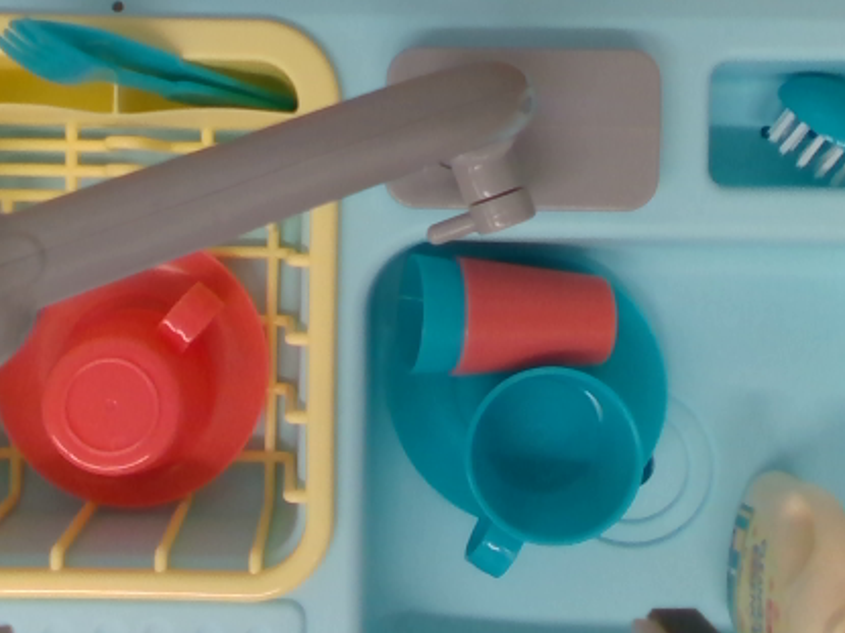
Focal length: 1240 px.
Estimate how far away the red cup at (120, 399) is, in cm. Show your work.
Actual span: about 9.3 cm
Opposite edges: (11, 439), (266, 348)
Apparent span = sqrt((266 - 11)^2 + (439 - 348)^2) = 271 px
Depth = focal length * actual span / apparent span = 1240 * 9.3 / 271 = 42.6 cm
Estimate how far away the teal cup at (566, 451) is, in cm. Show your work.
Actual span: about 5.8 cm
Opposite edges: (471, 489), (635, 424)
Apparent span = sqrt((635 - 471)^2 + (489 - 424)^2) = 176 px
Depth = focal length * actual span / apparent span = 1240 * 5.8 / 176 = 40.9 cm
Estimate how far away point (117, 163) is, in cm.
43.3
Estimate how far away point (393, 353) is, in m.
0.442
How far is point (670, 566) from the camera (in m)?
0.454
